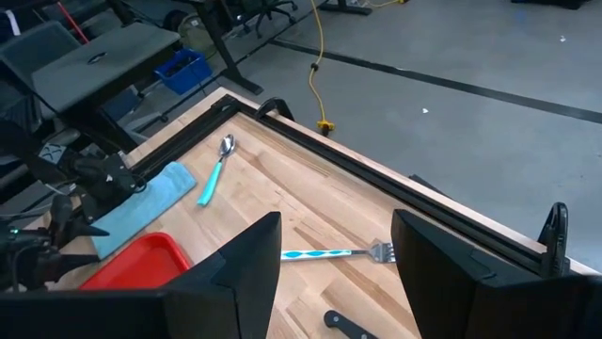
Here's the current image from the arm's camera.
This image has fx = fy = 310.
[request] Give the up/down error between the gripper's forward axis and the black-handled knife @ (335, 320), measured in the wrist camera view. Report lengths in meters. Format: JSON Use signs: + is up.
[reply] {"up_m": -0.257}
[request] The fork @ (381, 253) closer than 0.19 m to the fingertips? Format: JSON
[reply] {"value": false}
[request] How far forward until the jaws are level with the black-handled knife @ (335, 320), in meters? Format: JSON
[reply] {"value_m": 0.197}
